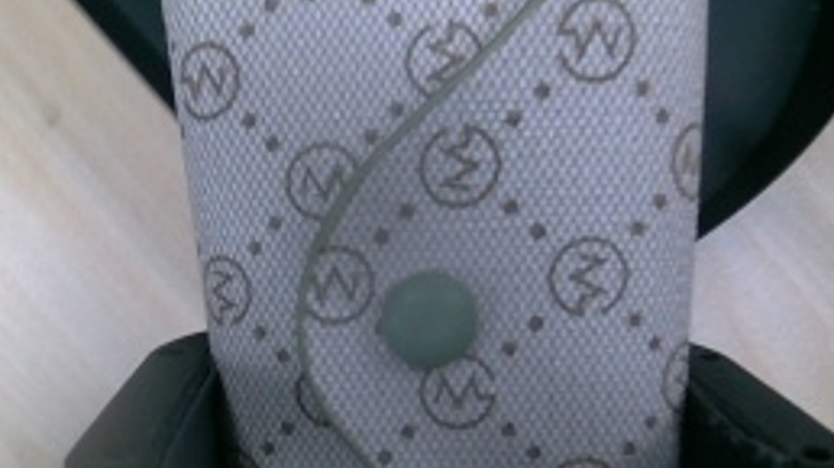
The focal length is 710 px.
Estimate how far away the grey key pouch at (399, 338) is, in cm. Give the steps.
Actual span ≈ 5.2 cm
Opposite edges: (211, 338), (686, 338)
Span in pixels = 686 − 211 = 475 px
Distance from the camera = focal length × actual span / span in pixels = 710 × 5.2 / 475 = 7.8 cm
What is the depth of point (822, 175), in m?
0.17
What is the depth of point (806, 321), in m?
0.18
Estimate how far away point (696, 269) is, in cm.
17.9
